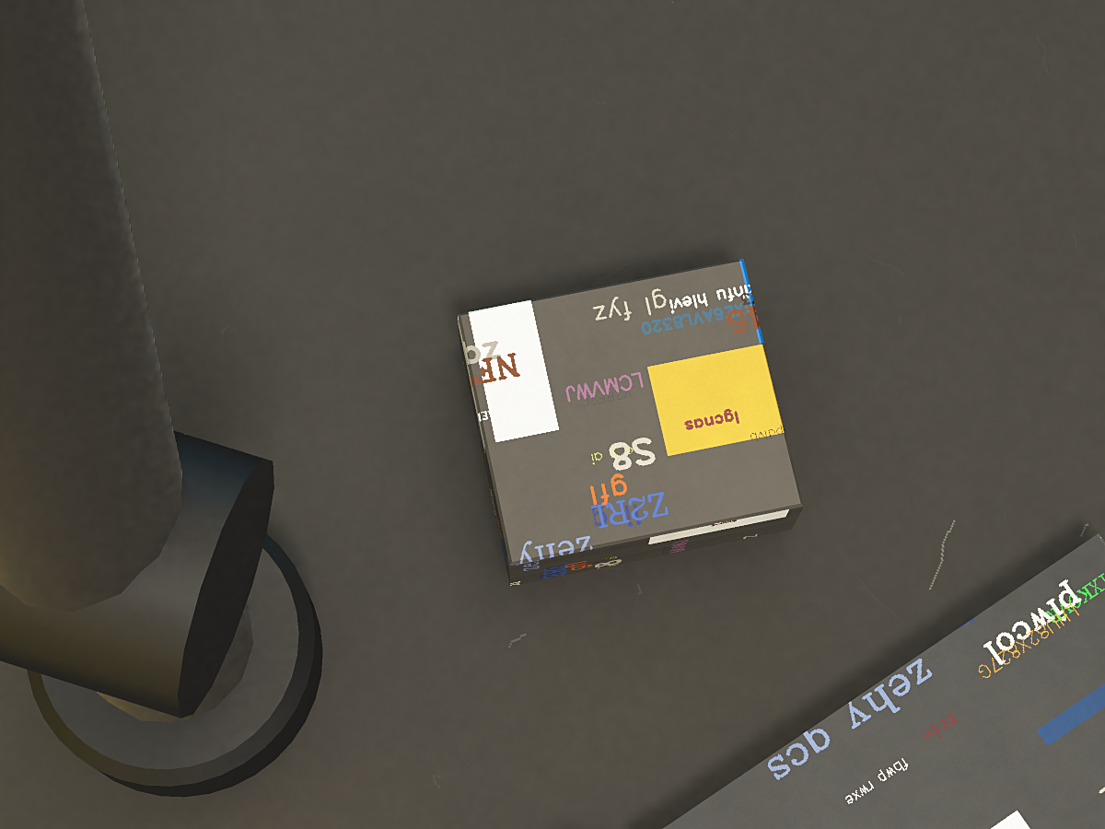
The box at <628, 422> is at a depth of 64.0 cm.
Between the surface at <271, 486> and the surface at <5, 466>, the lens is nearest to the surface at <5, 466>.
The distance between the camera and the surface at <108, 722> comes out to 61.1 cm.
